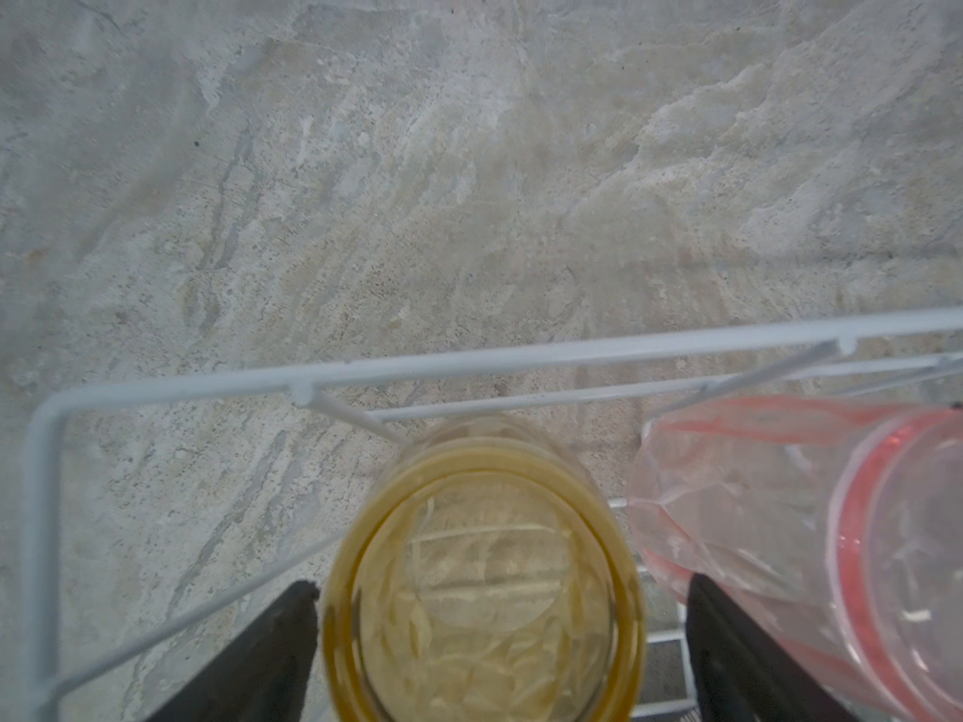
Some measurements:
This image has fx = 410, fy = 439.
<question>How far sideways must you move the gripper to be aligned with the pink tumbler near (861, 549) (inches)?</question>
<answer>right by 3.0 in</answer>
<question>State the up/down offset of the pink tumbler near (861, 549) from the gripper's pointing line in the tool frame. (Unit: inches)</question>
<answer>up by 0.8 in</answer>
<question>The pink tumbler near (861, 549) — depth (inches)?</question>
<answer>approximately 3.2 in</answer>
